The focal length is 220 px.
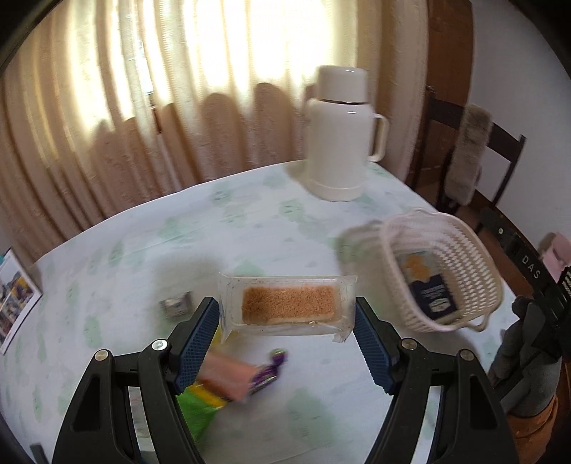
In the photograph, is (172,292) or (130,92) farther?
(130,92)

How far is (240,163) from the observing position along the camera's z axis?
0.904 meters

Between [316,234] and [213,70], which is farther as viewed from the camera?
[213,70]

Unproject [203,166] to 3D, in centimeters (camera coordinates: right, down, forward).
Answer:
(-30.5, -28.4, 75.7)

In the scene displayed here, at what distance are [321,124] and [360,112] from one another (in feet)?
0.219

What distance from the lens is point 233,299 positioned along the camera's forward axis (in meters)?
0.115

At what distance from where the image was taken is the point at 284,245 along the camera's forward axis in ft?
1.085

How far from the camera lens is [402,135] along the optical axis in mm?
958

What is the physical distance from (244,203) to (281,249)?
0.134 meters

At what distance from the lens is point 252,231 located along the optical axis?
1.159 ft

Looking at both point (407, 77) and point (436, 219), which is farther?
point (407, 77)

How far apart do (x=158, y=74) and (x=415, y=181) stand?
106.0cm

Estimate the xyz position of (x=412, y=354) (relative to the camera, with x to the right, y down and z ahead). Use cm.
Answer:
(4.7, 4.1, 6.2)

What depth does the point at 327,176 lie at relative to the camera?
373 millimetres

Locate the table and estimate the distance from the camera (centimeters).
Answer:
[249,221], 36.9 centimeters

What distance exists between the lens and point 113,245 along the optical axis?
344 mm

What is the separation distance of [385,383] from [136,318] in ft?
1.032

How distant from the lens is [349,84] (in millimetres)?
261

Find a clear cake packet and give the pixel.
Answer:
(287,308)
